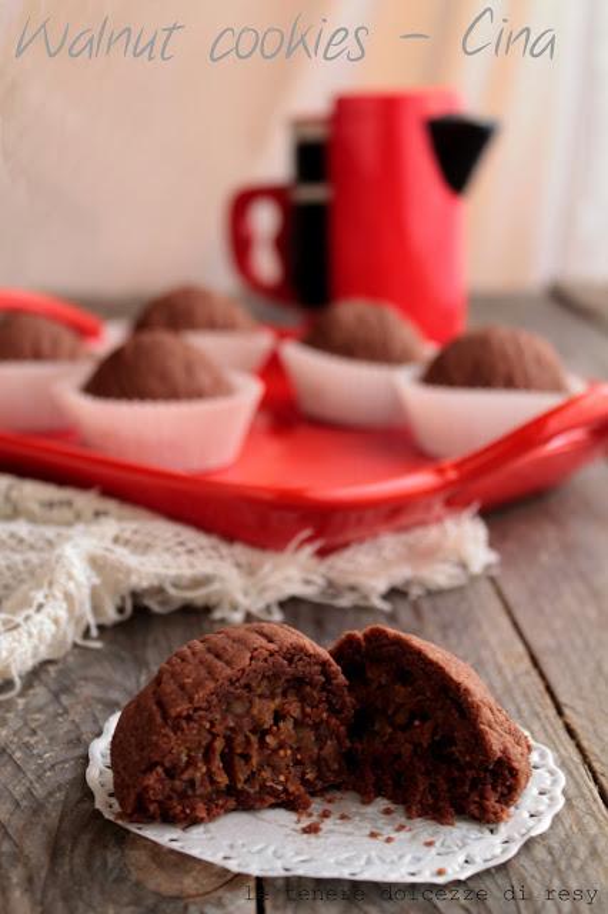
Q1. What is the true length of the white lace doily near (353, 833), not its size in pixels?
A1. Approx. 10 centimetres

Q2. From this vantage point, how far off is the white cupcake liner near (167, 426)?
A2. Approx. 63 centimetres

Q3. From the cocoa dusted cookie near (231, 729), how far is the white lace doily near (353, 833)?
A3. Approx. 4 centimetres

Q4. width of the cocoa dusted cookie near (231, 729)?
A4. Approx. 6 centimetres

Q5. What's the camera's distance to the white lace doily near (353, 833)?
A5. Approx. 48 centimetres

